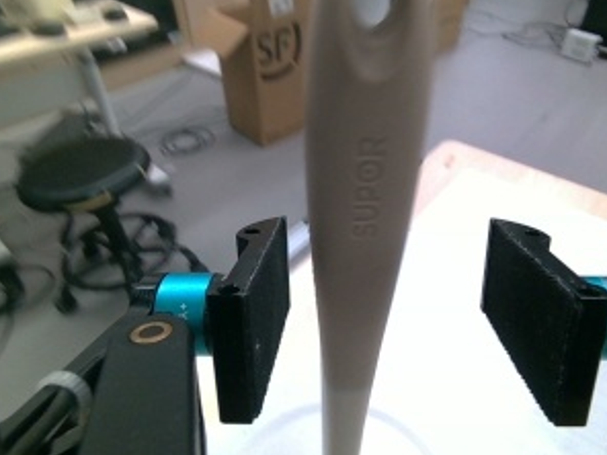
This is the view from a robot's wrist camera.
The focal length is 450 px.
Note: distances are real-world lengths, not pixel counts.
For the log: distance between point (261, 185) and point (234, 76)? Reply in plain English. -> It comes to 1.6 feet.
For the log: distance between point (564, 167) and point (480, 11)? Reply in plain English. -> It comes to 7.4 feet.
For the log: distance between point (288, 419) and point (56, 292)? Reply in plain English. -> It comes to 4.1 feet.
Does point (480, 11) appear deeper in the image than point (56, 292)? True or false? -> True
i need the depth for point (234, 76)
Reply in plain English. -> I'd estimate 6.2 feet.
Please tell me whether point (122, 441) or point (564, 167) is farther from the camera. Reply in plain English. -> Point (564, 167) is further.
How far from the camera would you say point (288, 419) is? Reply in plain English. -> Roughly 1.4 feet from the viewpoint.
